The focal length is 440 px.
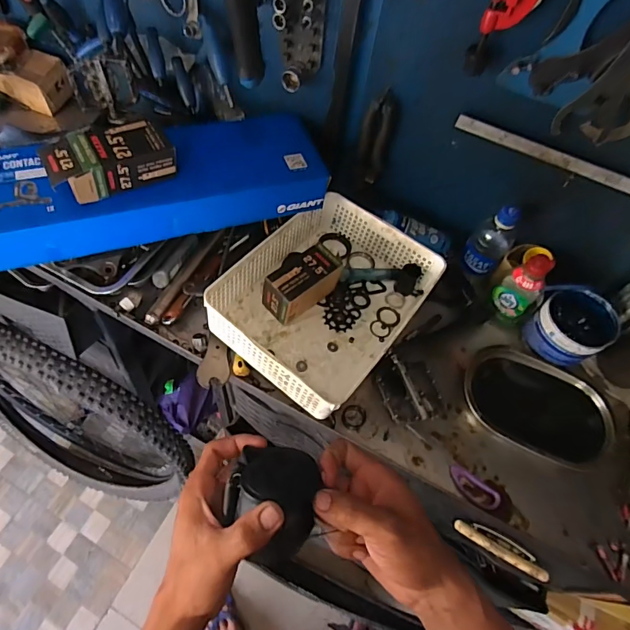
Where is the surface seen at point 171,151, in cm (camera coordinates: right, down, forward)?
(-20.0, -22.8, 59.1)

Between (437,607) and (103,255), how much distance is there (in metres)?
0.60

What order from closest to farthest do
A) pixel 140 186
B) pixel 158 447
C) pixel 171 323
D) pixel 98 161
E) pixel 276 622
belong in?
pixel 98 161
pixel 140 186
pixel 171 323
pixel 158 447
pixel 276 622

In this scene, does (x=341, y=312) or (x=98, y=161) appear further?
(x=341, y=312)

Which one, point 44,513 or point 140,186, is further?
point 44,513

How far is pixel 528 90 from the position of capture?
22.06 inches

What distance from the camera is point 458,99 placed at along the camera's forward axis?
0.61 metres

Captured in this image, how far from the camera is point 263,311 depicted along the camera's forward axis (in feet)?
2.30

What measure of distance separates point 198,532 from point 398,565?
5.90 inches

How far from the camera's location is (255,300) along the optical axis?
0.71 m

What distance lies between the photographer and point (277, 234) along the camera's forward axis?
0.70 m

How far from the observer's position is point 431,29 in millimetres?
559

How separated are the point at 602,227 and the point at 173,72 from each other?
0.72 meters

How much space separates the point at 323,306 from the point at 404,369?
162 mm

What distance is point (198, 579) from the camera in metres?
0.32

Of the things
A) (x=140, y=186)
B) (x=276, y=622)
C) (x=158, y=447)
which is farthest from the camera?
(x=276, y=622)

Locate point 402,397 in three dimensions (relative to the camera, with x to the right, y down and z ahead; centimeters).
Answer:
(12.7, 12.1, 67.2)

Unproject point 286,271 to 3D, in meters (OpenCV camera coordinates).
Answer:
(-0.045, -0.065, 0.648)

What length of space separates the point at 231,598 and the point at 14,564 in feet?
2.04

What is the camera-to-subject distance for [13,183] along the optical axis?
22.53 inches

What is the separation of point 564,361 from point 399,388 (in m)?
0.26

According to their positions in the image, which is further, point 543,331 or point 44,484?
point 44,484

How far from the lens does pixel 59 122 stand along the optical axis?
91.5 centimetres
